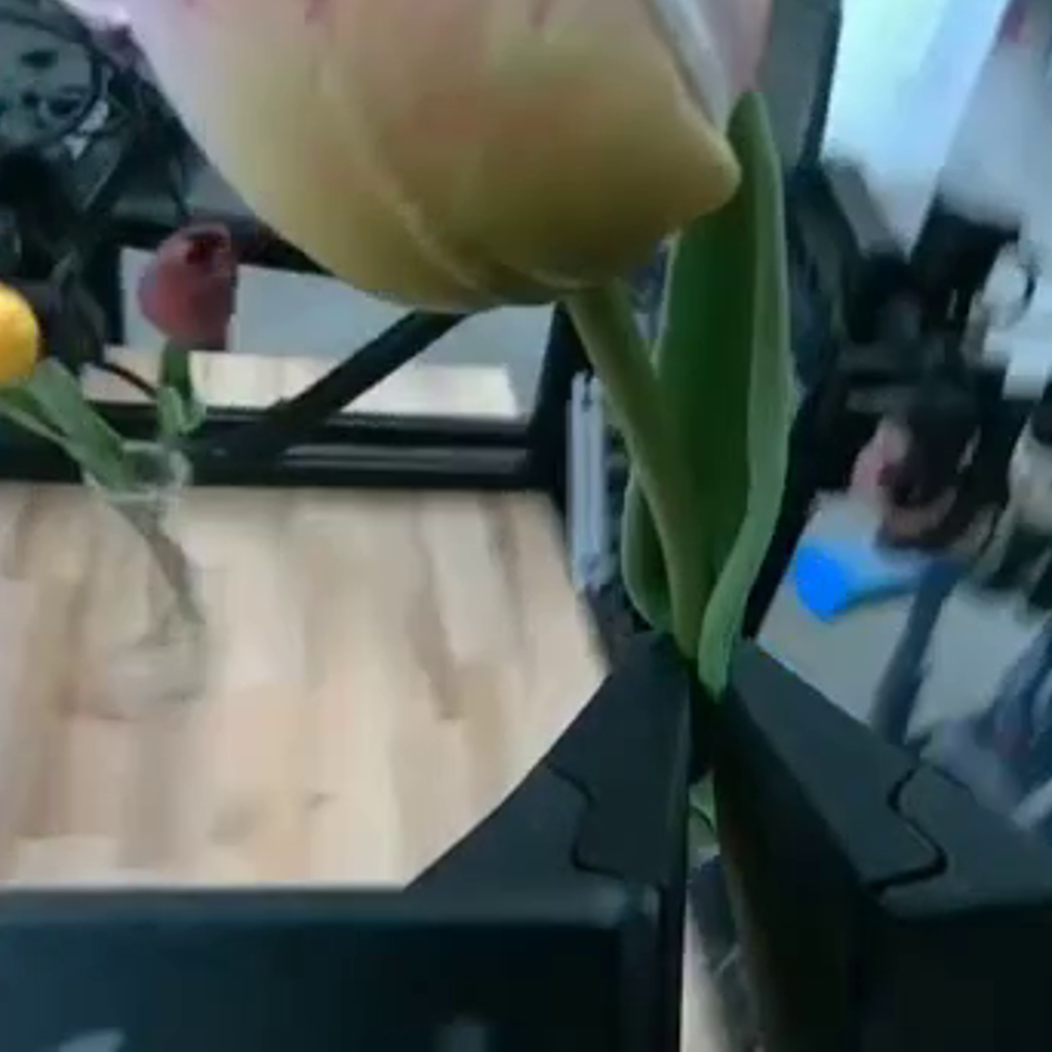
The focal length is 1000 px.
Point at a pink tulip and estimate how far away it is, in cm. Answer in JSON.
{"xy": [453, 99], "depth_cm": 7.4}
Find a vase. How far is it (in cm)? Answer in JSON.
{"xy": [146, 632], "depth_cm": 62.4}
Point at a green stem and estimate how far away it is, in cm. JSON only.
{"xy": [604, 315], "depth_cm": 9.0}
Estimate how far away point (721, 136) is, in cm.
8.1
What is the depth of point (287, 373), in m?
0.89
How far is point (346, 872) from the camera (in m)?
0.52
